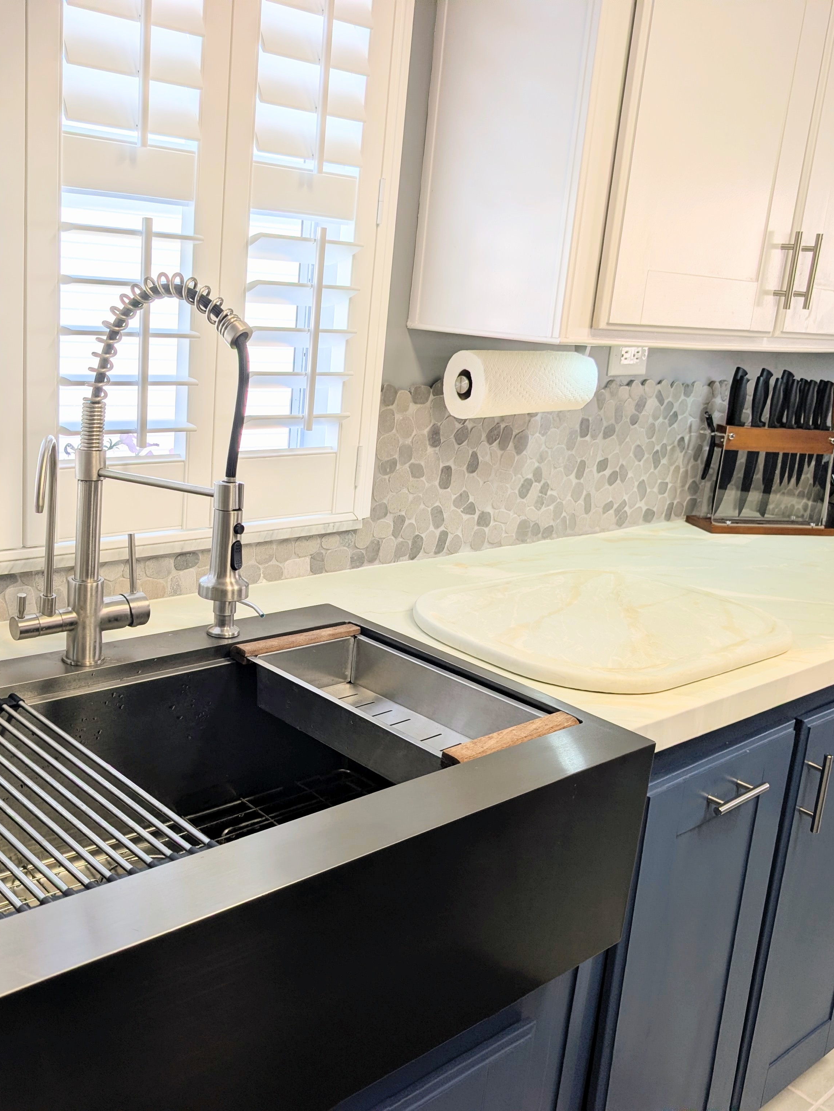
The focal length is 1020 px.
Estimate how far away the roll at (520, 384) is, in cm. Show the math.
Edge pixels: (443, 384), (597, 384)
Actual span ≈ 26.4 cm
Span in the image = 597 - 443 = 154 px
Distance from the camera = focal length * actual span / span in the image = 1020 * 26.4 / 154 = 174.9 cm
